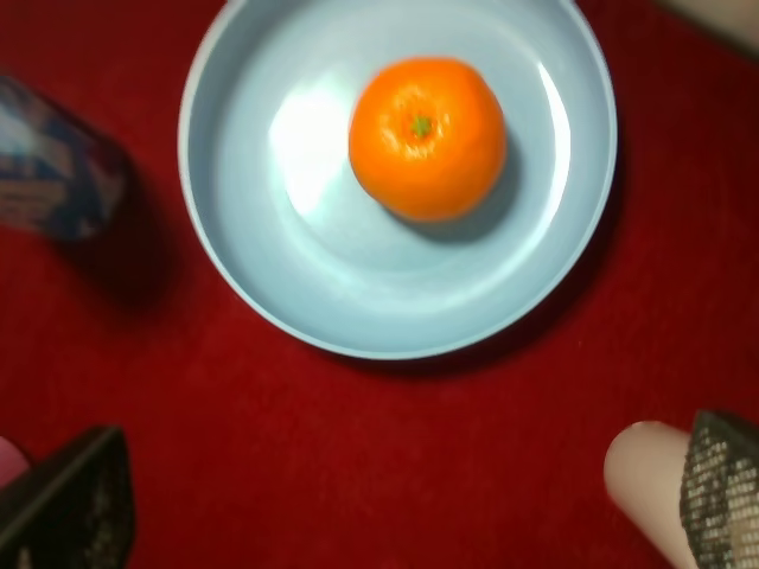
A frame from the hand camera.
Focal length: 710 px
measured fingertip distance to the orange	0.221m
